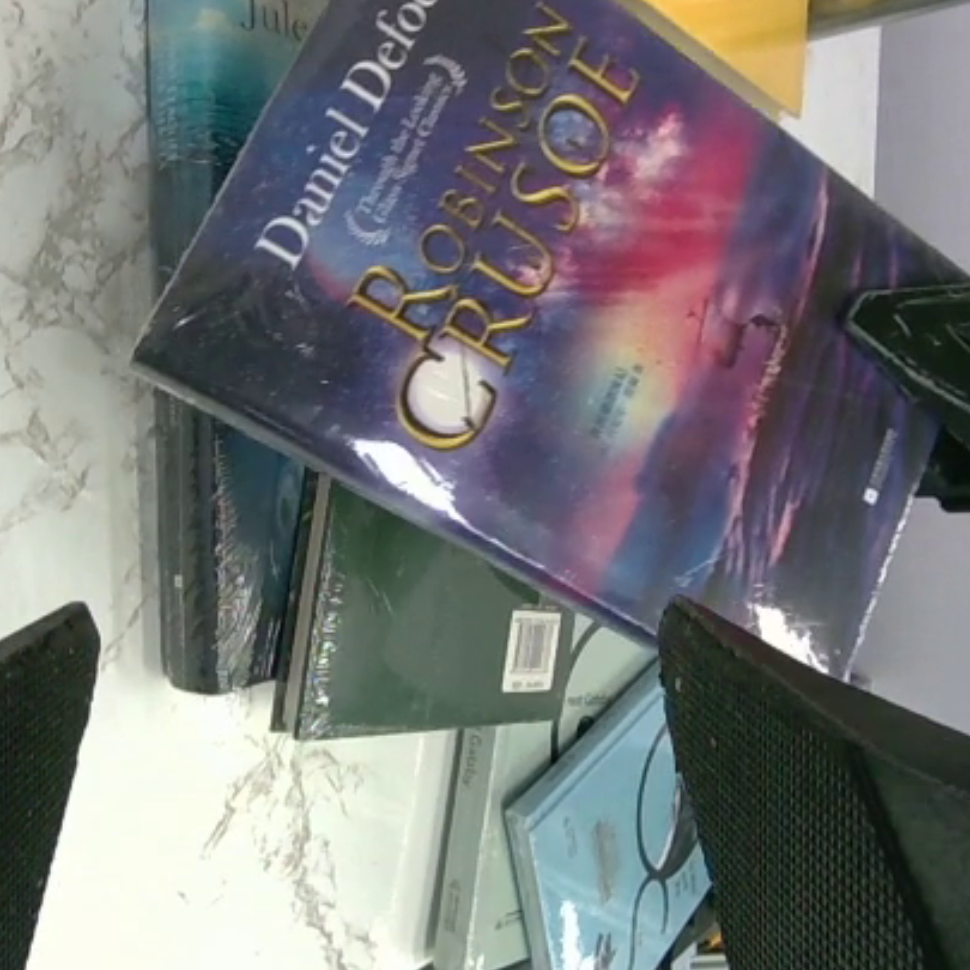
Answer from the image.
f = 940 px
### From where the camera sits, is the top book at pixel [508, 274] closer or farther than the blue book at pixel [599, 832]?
closer

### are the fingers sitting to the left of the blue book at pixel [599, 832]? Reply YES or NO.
YES

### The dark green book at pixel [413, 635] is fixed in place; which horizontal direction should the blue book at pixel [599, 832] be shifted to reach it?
left

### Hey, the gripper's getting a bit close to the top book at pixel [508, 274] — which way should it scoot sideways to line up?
right

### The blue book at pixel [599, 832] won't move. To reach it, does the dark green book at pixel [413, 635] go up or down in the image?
down

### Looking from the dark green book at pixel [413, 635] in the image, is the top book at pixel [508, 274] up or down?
up

